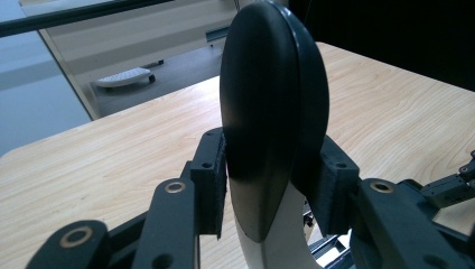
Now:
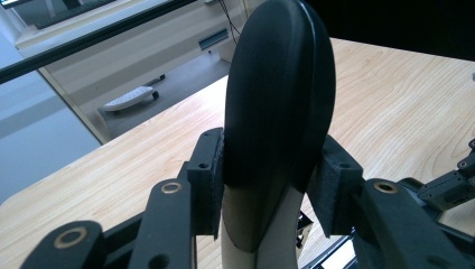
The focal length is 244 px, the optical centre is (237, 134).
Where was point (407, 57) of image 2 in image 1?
[412, 78]
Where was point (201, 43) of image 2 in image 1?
[207, 34]
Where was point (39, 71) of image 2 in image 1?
[40, 32]
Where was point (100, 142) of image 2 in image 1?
[89, 116]
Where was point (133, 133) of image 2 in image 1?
[145, 107]
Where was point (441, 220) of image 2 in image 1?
[438, 218]
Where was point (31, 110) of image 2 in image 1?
[24, 71]
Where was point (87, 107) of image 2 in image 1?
[83, 78]
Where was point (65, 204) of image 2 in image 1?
[73, 164]
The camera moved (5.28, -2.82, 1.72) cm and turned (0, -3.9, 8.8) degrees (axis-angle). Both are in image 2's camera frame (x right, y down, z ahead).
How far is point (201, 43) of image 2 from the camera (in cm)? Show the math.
Match in image 1: (207, 34)
Lens distortion: small
With the camera's turn undone = (207, 34) rotated by (0, 3.9, -8.8) degrees = (209, 39)
Disparity in x = 209 - 201 = 8 px, too small to triangulate
Estimated depth: about 157.2 cm
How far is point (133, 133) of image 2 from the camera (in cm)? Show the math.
Match in image 1: (145, 107)
Lens distortion: small
With the camera's turn undone = (145, 107) rotated by (0, 3.9, -8.8) degrees = (161, 120)
Disparity in x = 161 - 133 = 28 px
Pixels from centre = 161 - 237 = -76 px
Depth = (focal length * move right - pixels from centre * move ahead) / disparity = (244 * 5.28 - (-76) * 1.72) / 28 = (1288.32 - (-130.72)) / 28 = 1419.04 / 28 = 50.7 cm
